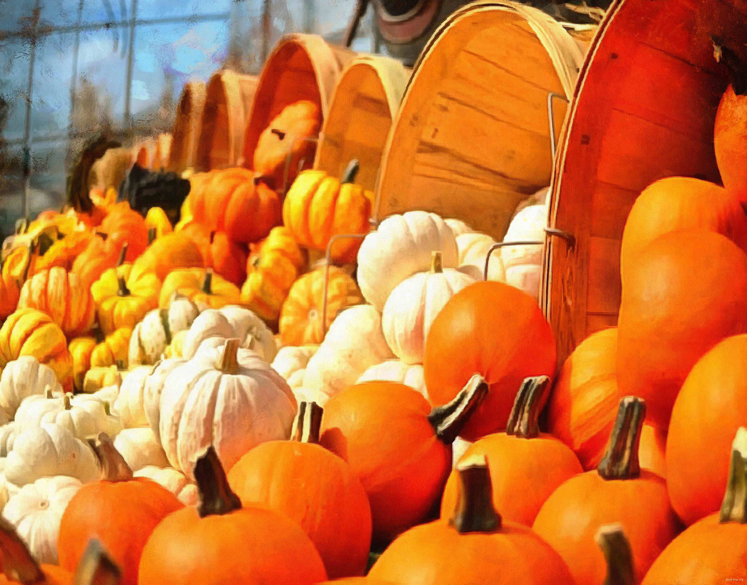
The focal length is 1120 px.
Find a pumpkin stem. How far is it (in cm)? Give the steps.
Position in the image: (624, 441)
Endpoints: (615, 479), (636, 396)
Size in the image = √((636 - 615)² + (479 - 396)²) = 86 px
Physical size ≈ 6.2 cm
Depth = focal length · physical size / size in the image = 1120 · 6.2 / 86 = 80.7 cm
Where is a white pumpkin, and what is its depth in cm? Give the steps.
Position in the image: (223, 405)
Endpoints: (160, 432), (282, 378)
Size in the image = √((282 - 160)² + (432 - 378)²) = 133 px
Physical size ≈ 13.5 cm
Depth = focal length · physical size / size in the image = 1120 · 13.5 / 133 = 113.7 cm
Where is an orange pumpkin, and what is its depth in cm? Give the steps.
Position in the image: (310, 492)
Endpoints: (268, 443), (367, 561)
Size in the image = √((367 - 268)² + (561 - 443)²) = 154 px
Physical size ≈ 12.2 cm
Depth = focal length · physical size / size in the image = 1120 · 12.2 / 154 = 88.7 cm
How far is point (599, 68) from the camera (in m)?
1.087
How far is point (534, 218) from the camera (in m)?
1.473
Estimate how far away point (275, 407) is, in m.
1.122
